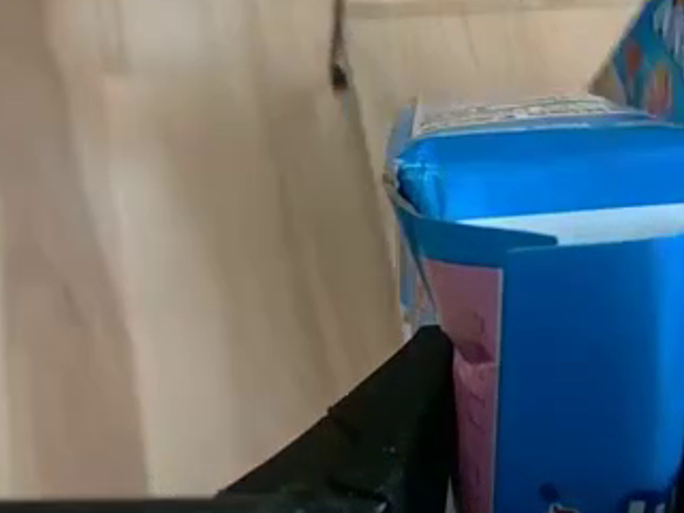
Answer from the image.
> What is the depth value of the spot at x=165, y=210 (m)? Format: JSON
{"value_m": 0.304}
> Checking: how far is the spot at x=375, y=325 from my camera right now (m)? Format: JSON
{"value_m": 0.291}
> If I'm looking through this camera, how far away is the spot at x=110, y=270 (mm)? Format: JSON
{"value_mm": 294}
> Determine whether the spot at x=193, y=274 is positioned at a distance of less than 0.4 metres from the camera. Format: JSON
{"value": true}
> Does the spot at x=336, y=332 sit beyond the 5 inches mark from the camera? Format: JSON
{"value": true}
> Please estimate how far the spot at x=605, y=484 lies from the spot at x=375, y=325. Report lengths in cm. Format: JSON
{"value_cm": 22.5}
